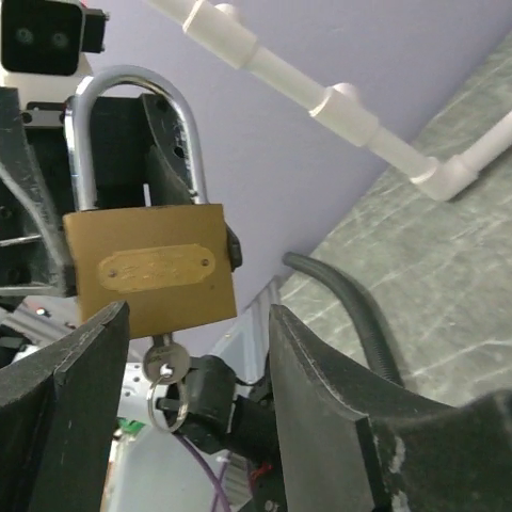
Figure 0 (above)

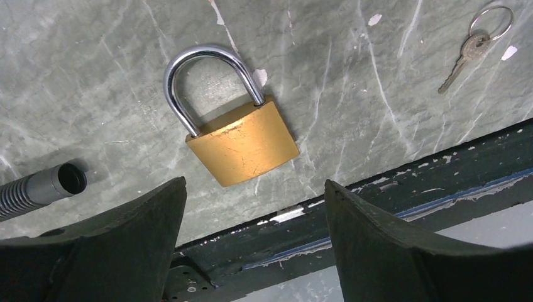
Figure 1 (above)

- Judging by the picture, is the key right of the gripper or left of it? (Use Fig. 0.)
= left
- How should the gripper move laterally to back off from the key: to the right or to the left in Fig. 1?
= left
